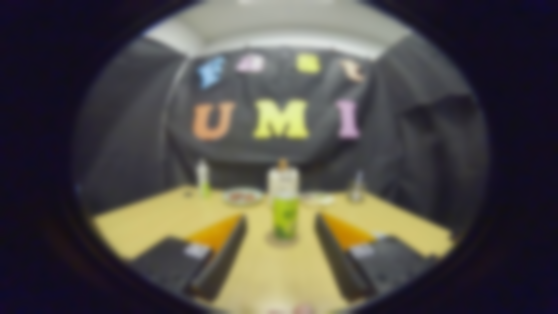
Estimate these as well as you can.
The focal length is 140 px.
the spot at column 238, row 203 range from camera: 53.5 centimetres
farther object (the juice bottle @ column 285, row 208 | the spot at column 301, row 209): the spot at column 301, row 209
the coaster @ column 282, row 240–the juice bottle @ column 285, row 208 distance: 11.4 centimetres
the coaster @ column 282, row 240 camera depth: 30.0 centimetres
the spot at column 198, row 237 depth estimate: 8.0 centimetres
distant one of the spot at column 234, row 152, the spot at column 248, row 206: the spot at column 234, row 152
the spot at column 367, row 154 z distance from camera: 85.0 centimetres
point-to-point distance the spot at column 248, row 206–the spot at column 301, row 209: 22.2 centimetres
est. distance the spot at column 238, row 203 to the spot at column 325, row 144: 62.4 centimetres
